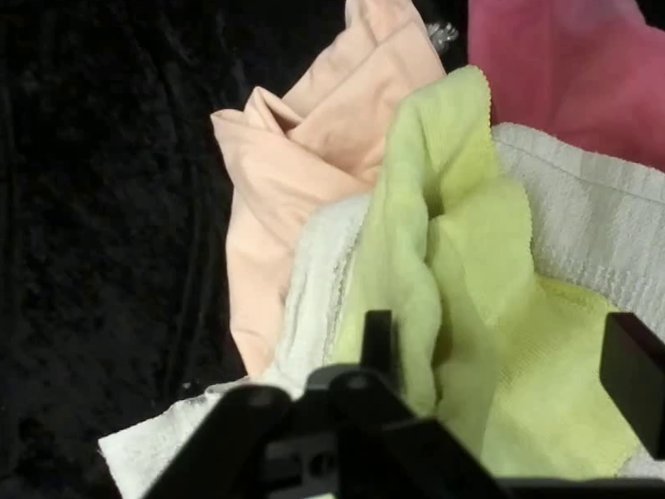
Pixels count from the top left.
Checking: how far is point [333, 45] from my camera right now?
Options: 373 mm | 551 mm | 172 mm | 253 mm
373 mm
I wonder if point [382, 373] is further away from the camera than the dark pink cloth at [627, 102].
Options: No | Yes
No
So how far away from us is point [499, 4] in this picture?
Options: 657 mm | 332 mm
332 mm
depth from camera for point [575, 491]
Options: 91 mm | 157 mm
91 mm
